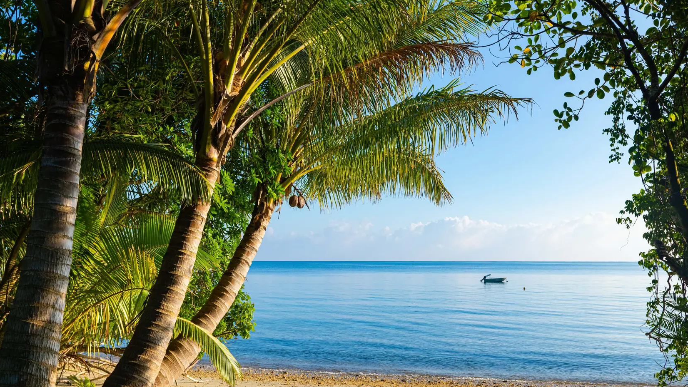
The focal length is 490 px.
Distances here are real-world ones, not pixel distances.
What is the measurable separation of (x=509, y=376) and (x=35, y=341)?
13035mm

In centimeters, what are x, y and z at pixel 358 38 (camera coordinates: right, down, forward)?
(15, -153, 478)

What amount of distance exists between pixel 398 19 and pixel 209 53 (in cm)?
190

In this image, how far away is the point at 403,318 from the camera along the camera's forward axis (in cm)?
2473

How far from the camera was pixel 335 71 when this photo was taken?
5051mm

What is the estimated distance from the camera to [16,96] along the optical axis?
469 centimetres

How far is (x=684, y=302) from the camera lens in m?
2.53

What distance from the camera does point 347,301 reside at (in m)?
33.2

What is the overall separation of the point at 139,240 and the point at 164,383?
4.81 feet

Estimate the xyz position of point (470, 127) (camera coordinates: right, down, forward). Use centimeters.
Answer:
(180, -94, 684)

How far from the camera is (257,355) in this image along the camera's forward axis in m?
16.8

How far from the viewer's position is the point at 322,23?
4.61 m

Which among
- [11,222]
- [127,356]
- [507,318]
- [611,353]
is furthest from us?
[507,318]

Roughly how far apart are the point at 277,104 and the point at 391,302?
28211 mm

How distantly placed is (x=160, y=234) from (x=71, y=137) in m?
2.54

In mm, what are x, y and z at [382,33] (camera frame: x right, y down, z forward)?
(385, -1578, 4765)

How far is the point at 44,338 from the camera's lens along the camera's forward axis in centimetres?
270

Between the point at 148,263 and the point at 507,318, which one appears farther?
the point at 507,318

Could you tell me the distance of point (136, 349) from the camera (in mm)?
4233

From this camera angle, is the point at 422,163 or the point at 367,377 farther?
the point at 367,377

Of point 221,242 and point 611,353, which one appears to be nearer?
point 221,242

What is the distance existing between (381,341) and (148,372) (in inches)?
602

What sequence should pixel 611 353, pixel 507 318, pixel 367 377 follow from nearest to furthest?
pixel 367 377 < pixel 611 353 < pixel 507 318
